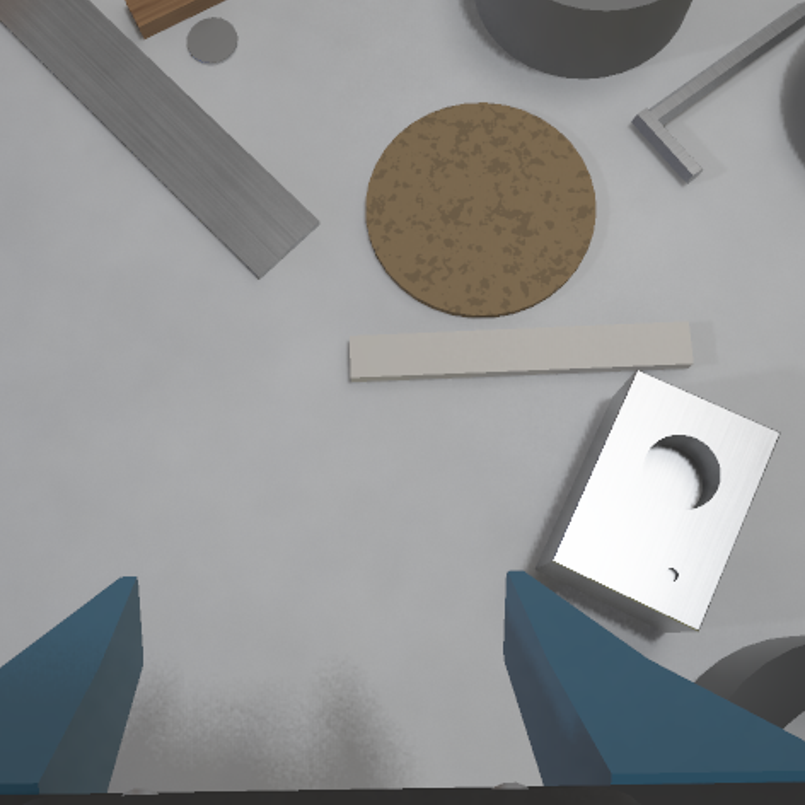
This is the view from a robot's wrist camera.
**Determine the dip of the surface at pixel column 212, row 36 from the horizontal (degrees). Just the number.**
0

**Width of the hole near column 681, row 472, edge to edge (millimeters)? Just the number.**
26

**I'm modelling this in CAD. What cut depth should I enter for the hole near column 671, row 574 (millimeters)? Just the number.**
4

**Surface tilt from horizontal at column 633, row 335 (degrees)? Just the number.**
0

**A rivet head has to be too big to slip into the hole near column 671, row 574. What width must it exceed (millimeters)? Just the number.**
5

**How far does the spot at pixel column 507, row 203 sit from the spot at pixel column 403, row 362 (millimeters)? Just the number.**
80

